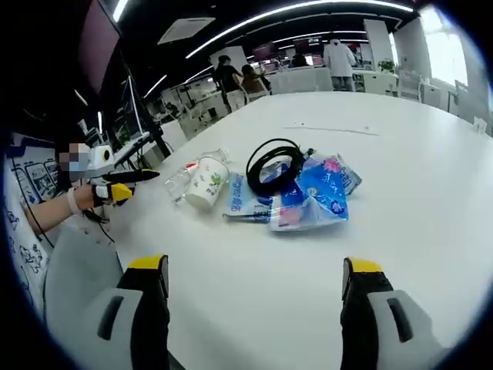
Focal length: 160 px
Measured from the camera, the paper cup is 28 cm away.
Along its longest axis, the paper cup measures 9 cm.
